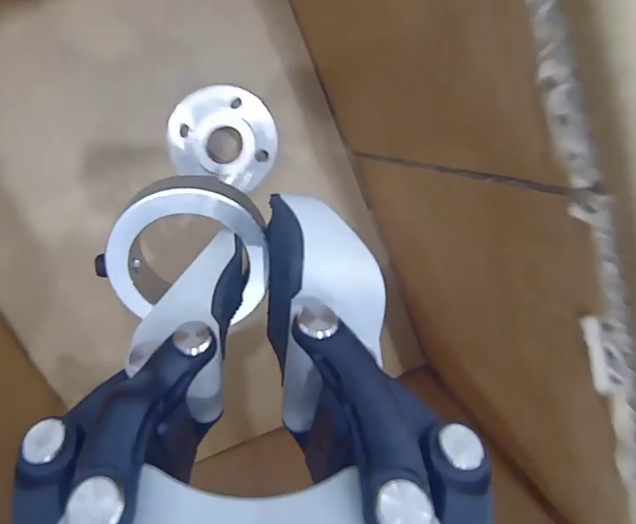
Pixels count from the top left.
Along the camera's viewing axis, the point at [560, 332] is 11.9 cm out.
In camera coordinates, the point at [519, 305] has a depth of 13.4 cm.
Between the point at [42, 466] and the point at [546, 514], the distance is 19.4 cm.
